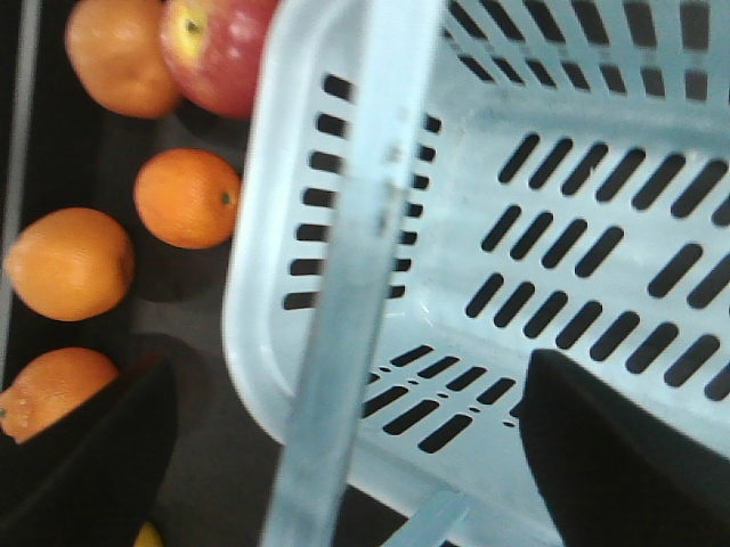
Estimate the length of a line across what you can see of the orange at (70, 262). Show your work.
True size ≈ 8.7 cm
Edge pixels: (47, 215), (96, 314)
Size in the image = √((96 − 47)² + (314 − 215)²) = 110 px
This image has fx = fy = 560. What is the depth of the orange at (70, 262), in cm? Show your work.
Distance from the camera = focal length × true size ÷ size in the image = 560 × 8.7 ÷ 110 = 44.3 cm
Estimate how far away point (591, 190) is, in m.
0.295
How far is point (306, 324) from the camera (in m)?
0.260
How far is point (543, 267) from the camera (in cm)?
30.8
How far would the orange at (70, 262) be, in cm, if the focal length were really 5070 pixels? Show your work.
Distance from the camera = focal length × true size ÷ size in the image = 5070 × 8.7 ÷ 110 = 401.0 cm
